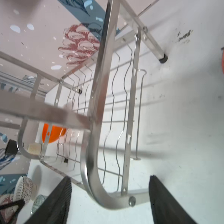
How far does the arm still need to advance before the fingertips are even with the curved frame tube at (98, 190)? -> 9 mm
